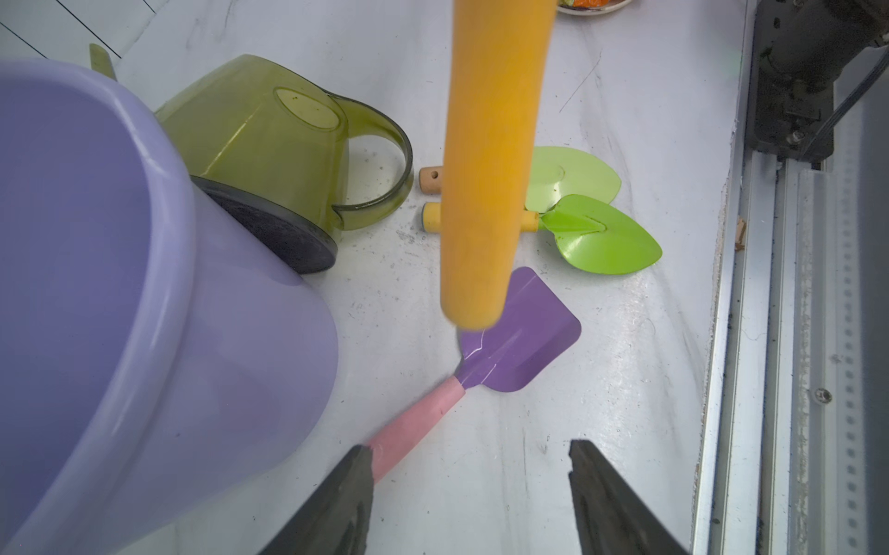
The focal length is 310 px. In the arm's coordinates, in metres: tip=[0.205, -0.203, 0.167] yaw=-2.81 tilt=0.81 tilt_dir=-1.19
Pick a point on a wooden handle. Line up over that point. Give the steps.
Wooden handle: pixel (430, 174)
Spot straight below the gripper: (468, 419)
Error right in the picture ≈ -0.031 m
Error up in the picture ≈ 0.194 m
Picture right, in the arm's axes = (cos(yaw), sin(yaw)) = (cos(-2.81), sin(-2.81)) = (-0.946, -0.326)
Picture up, in the arm's axes = (-sin(yaw), cos(yaw)) = (0.326, -0.946)
Move = error right × picture right + error up × picture up = -0.031 × (-0.946, -0.326) + 0.194 × (0.326, -0.946) = (0.093, -0.173) m
Target = tip + move = (0.205, -0.203) + (0.093, -0.173) = (0.298, -0.376) m
Length of the move = √(0.093² + (-0.173)²) = 0.196 m
Lined up before moving (within 0.02 m)? 0.196 ≥ 0.02, so no
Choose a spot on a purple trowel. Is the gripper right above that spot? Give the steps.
Purple trowel: pixel (507, 353)
Spot straight below the gripper: (468, 419)
Error right in the picture ≈ 0.032 m
Error up in the picture ≈ 0.046 m
Picture right, in the arm's axes = (cos(yaw), sin(yaw)) = (cos(-2.81), sin(-2.81)) = (-0.946, -0.326)
Picture up, in the arm's axes = (-sin(yaw), cos(yaw)) = (0.326, -0.946)
Move = error right × picture right + error up × picture up = 0.032 × (-0.946, -0.326) + 0.046 × (0.326, -0.946) = (-0.015, -0.054) m
Target = tip + move = (0.205, -0.203) + (-0.015, -0.054) = (0.190, -0.257) m
Length of the move = √((-0.015)² + (-0.054)²) = 0.056 m
Lined up (within 0.02 m)? 0.056 ≥ 0.02, so no
